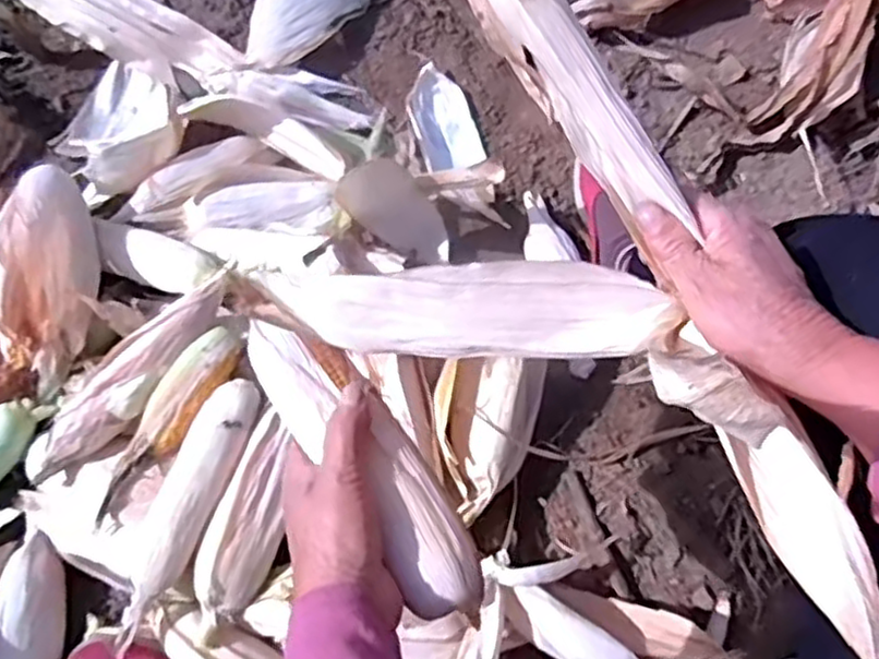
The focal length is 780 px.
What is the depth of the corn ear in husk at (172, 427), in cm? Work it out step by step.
Opposite edges: (241, 322), (98, 513)
Real size ~ 22.7 cm
Apparent size = sqrt((241 - 98)**2 + (513 - 322)**2) = 239 px
Distance from the camera = focal length * real size / apparent size = 780 * 22.7 / 239 = 74.1 cm
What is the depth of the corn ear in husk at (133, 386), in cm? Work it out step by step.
Opposite edges: (220, 270), (41, 481)
Real size ~ 27.3 cm
Apparent size = sqrt((220 - 41)**2 + (481 - 270)**2) = 277 px
Distance from the camera = focal length * real size / apparent size = 780 * 27.3 / 277 = 76.9 cm
